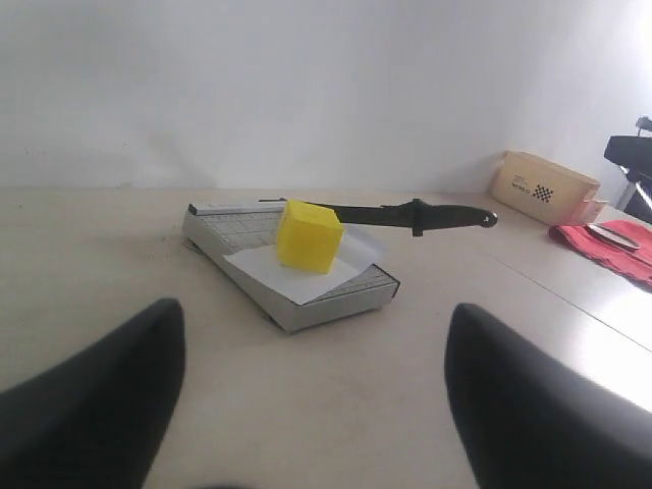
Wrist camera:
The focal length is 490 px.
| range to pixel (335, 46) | 0.83 m |
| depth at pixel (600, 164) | 1.97 m |
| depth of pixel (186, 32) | 0.66 m |
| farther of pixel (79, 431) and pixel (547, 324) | Pixel (547, 324) |
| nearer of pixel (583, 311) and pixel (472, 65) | Pixel (583, 311) |
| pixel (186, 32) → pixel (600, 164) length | 1.84 m |
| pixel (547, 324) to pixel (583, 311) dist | 0.14 m |
